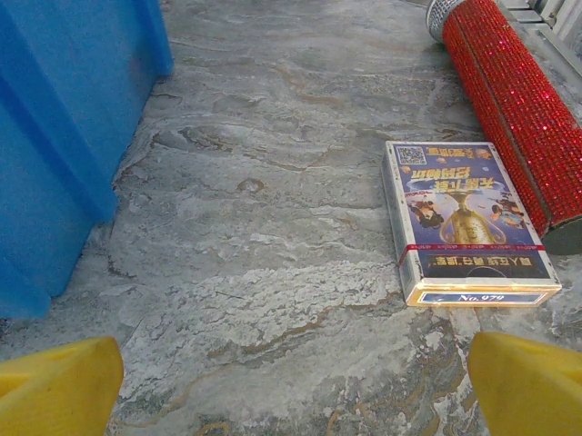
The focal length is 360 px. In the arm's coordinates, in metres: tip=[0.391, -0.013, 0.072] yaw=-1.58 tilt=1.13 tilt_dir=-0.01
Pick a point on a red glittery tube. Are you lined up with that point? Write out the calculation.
Red glittery tube: pixel (518, 117)
Going straight down, the gripper lands at: (297, 400)
Gap right in the picture: about 0.119 m
Gap up in the picture: about 0.124 m
Picture right, in the arm's axes = (cos(yaw), sin(yaw)) = (cos(-1.58), sin(-1.58)) = (-0.009, -1.000)
Picture up, in the arm's axes = (-sin(yaw), cos(yaw)) = (1.000, -0.009)
Move = gap right * picture right + gap up * picture up = 0.119 * (-0.009, -1.000) + 0.124 * (1.000, -0.009) = (0.123, -0.120) m
Goal = tip + move = (0.391, -0.013) + (0.123, -0.120) = (0.514, -0.133) m
Distance to move = sqrt(0.123^2 + (-0.120)^2) = 0.172 m
Lined up (within 0.02 m)? 0.172 >= 0.02, so no
